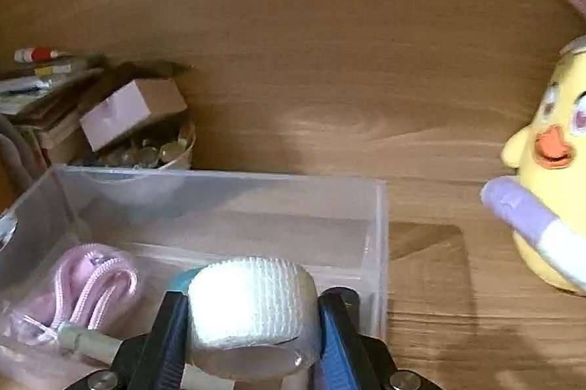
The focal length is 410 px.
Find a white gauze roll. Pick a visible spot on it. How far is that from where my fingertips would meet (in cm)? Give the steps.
Where the fingertips would meet: at (252, 318), depth ≈ 12.9 cm
White gauze roll: at (253, 315), depth ≈ 10.0 cm
Ahead = object depth - fingertip depth = 10.0 - 12.9 = -2.9 cm
Right of the fingertips ≈ 0.0 cm
Down from the fingertips ≈ -0.9 cm
Distance = √(ahead² + right² + down²) = √((-2.9)² + 0.0² + (-0.9)²) = 3.0 cm
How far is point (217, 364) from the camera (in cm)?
11.1
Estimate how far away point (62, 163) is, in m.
0.344
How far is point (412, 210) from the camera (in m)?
0.331
